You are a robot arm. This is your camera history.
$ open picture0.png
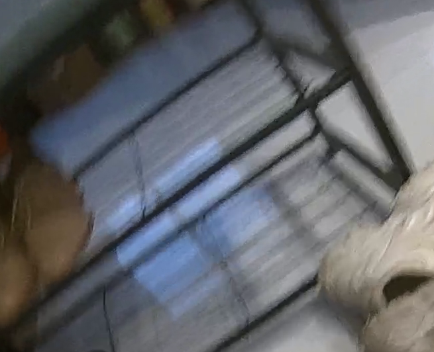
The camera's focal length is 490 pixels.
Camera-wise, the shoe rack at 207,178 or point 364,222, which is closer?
the shoe rack at 207,178
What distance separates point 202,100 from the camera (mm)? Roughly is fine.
about 1505 millimeters
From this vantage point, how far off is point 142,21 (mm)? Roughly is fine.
about 3046 millimeters
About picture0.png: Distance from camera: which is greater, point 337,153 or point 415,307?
point 337,153
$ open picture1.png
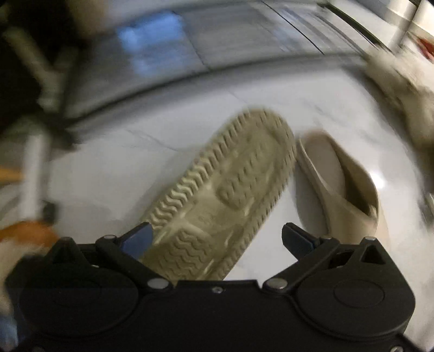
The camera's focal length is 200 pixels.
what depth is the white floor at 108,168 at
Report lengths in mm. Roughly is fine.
about 271 millimeters
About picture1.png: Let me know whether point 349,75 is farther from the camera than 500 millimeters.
no
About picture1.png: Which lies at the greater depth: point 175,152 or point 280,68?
point 280,68
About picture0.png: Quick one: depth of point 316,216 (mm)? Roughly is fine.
about 766 millimeters
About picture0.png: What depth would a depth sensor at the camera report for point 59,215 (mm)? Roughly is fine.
about 545 millimeters
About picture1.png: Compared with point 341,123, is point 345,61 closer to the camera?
no
